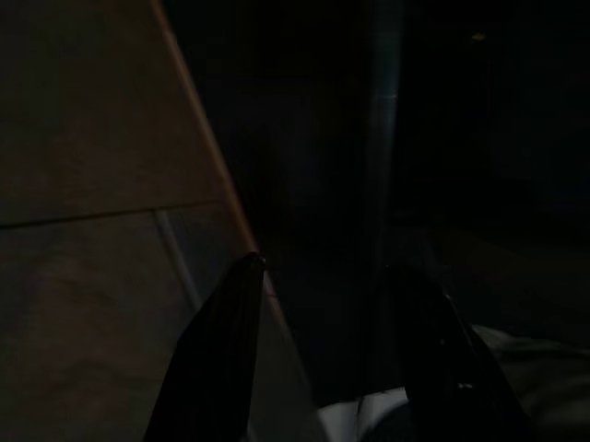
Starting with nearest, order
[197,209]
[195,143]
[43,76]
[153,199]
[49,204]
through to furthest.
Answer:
[49,204] < [43,76] < [153,199] < [197,209] < [195,143]

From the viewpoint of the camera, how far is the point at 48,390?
24.2 centimetres

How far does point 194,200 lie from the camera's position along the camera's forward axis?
0.578m

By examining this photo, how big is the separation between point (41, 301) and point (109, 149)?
8.17 inches

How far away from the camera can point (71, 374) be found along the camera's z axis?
261mm

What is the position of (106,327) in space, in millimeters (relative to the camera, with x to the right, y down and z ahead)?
(-158, 89, 308)

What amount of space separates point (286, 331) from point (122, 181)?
19.65 inches

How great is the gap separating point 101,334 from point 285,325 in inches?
21.03

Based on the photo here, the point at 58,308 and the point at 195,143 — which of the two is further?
the point at 195,143

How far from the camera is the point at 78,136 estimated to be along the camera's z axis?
0.377 meters

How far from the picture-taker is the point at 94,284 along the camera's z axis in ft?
1.033

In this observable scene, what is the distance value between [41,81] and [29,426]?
302 mm

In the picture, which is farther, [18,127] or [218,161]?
[218,161]

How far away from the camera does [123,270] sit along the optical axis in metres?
0.357

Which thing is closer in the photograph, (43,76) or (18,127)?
(18,127)

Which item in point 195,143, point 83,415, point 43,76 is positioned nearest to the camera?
point 83,415

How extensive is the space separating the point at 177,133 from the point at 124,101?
0.466ft

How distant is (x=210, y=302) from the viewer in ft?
0.289

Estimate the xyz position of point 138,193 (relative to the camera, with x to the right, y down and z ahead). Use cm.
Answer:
(-18.4, -3.1, 43.4)

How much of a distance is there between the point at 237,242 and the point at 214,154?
201mm

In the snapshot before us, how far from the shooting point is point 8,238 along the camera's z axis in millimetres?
259

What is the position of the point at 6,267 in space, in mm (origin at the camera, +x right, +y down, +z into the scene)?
(-194, 32, 249)

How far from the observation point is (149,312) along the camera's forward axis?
36.8cm
